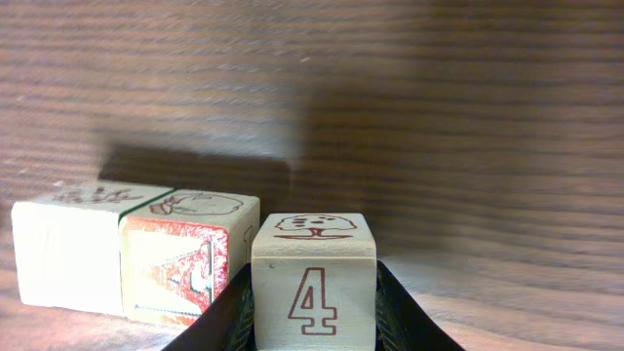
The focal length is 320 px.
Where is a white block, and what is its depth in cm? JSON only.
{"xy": [65, 233], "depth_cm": 8.3}
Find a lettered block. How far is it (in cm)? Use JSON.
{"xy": [313, 250], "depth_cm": 7.9}
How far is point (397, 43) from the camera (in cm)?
9.4
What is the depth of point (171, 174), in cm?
10.9
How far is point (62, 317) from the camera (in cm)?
12.5
